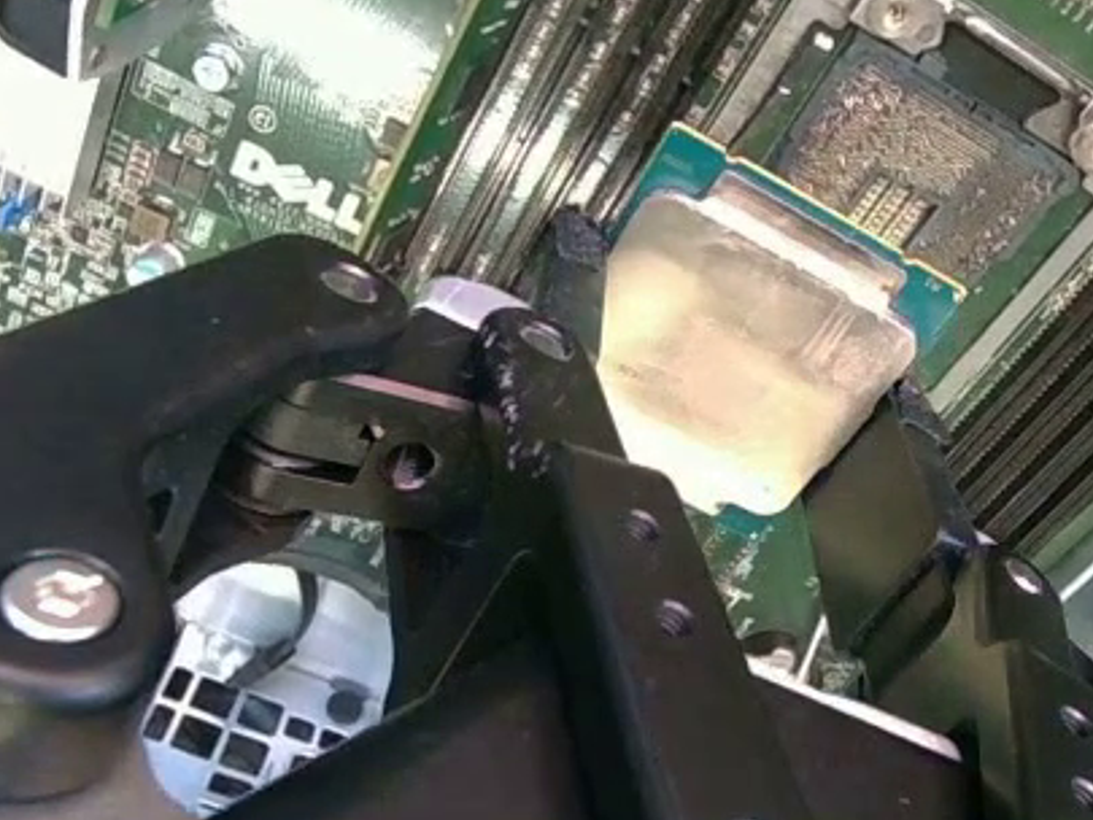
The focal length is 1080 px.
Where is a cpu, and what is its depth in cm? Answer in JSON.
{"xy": [746, 314], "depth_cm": 14.0}
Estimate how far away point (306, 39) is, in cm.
18.9
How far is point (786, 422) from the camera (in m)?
0.149
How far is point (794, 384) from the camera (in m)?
0.145
